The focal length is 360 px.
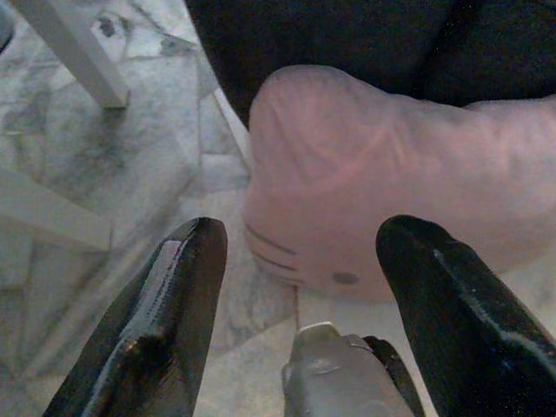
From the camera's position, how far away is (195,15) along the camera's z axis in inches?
11.24

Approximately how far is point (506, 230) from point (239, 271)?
1.307 feet

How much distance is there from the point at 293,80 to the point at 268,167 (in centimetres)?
8.4

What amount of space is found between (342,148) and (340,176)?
2.6 centimetres

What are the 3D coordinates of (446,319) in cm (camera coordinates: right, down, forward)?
(3.1, 2.2, 6.8)

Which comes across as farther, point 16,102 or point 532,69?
point 16,102

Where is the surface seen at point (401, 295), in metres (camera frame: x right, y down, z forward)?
(0.030, 0.023, 0.091)

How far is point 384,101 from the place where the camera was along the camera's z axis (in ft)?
1.056

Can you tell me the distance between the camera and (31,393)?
560 millimetres

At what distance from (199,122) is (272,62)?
40.5 cm

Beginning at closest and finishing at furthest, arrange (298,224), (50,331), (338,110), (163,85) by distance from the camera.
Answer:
(338,110), (298,224), (50,331), (163,85)

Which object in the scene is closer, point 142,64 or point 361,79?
point 361,79

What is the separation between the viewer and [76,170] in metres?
0.677

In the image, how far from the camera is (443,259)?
0.071 metres

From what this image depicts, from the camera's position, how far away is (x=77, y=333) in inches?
23.04

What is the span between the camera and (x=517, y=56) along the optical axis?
31.0cm

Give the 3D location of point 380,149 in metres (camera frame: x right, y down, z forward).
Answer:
(0.085, -0.050, 0.313)

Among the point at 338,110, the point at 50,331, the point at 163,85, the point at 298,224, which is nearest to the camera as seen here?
the point at 338,110

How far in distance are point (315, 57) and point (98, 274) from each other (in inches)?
20.60

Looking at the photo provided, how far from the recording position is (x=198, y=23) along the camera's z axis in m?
0.295

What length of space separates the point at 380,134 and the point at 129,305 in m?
0.286

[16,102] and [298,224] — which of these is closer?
[298,224]

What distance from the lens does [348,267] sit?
0.418 meters
